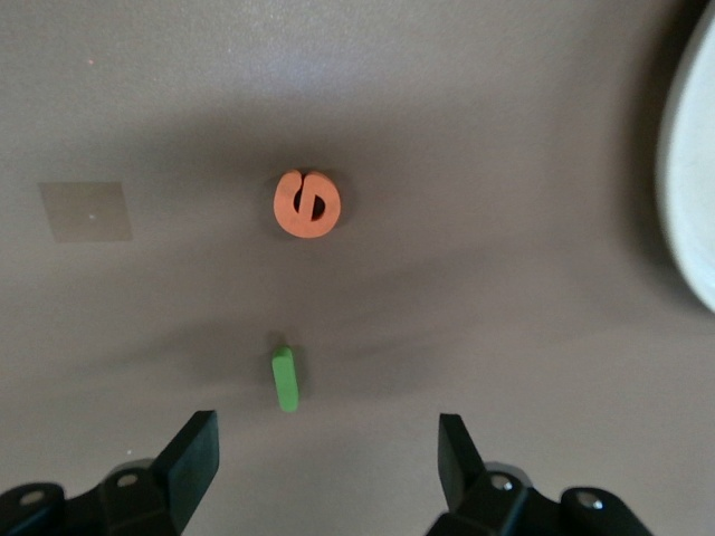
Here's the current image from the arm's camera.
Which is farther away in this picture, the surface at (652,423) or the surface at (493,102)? The surface at (652,423).
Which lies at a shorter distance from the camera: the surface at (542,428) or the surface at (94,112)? The surface at (94,112).
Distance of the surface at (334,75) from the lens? 156 mm.
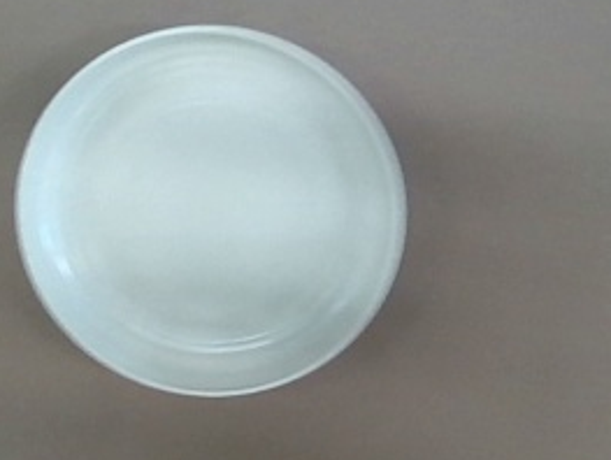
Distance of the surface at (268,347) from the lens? 496 mm.
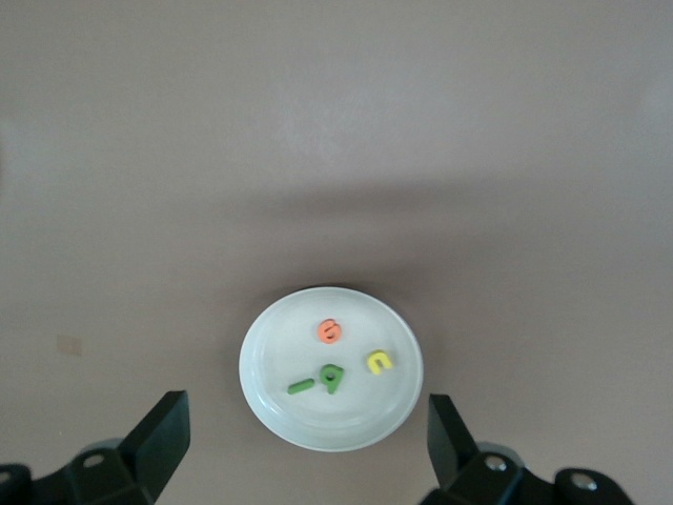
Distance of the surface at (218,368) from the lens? 477 mm.
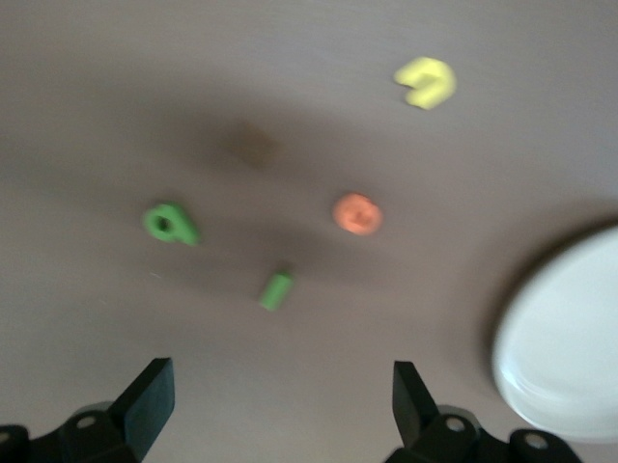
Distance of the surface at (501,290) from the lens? 285 mm.
